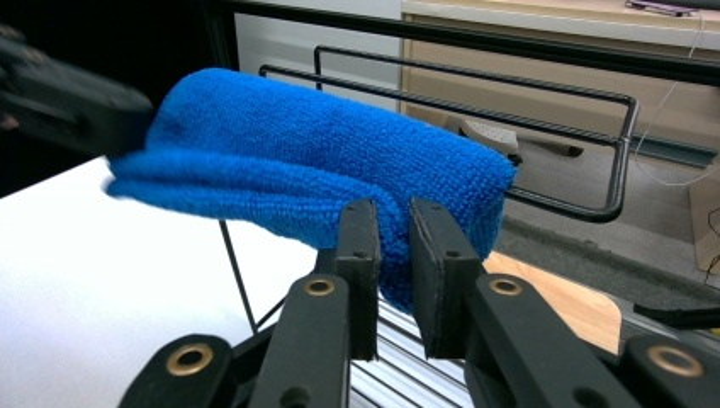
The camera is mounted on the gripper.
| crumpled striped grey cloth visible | NO. |
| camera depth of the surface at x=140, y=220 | 51.5 centimetres. |
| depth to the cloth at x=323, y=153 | 12.2 centimetres. |
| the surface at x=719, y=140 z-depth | 103.0 centimetres. |
